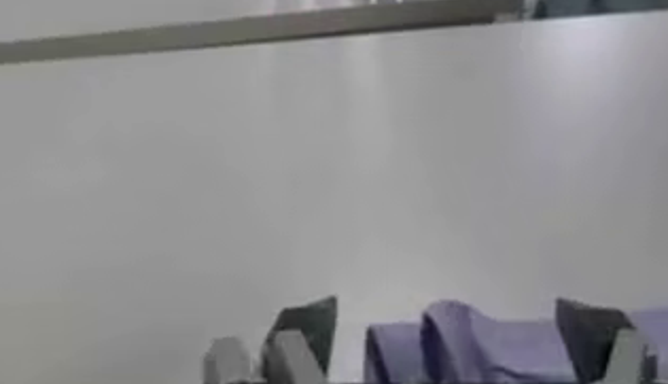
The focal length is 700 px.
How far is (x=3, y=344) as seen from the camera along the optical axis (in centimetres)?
31.7

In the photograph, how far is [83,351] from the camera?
309 millimetres

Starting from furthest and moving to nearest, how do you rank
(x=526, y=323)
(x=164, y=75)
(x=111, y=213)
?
(x=164, y=75)
(x=111, y=213)
(x=526, y=323)

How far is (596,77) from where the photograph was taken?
49.4cm

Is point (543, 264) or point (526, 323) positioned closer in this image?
point (526, 323)

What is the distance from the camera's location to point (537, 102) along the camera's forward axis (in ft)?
1.529

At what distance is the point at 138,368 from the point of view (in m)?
0.298

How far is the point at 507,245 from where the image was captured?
34.4 centimetres

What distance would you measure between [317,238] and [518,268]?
0.102m

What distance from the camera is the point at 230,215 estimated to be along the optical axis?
0.384 m

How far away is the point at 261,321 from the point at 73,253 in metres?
0.114

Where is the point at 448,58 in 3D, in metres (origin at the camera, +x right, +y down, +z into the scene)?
(0.090, -0.104, 0.536)

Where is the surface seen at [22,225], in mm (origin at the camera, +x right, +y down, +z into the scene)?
(-165, 17, 391)

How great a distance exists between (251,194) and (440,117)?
0.140 meters

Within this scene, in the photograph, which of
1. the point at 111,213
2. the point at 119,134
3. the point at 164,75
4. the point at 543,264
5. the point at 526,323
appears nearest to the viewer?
the point at 526,323

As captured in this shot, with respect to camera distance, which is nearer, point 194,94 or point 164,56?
point 194,94

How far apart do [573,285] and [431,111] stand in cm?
18.6

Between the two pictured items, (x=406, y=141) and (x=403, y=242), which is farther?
(x=406, y=141)

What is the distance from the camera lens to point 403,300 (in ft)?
1.048

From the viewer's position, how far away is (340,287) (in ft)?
1.081

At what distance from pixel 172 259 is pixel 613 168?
0.248 metres

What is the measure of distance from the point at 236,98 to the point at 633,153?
0.889 feet

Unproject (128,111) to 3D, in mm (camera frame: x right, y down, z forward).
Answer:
(-141, -57, 498)
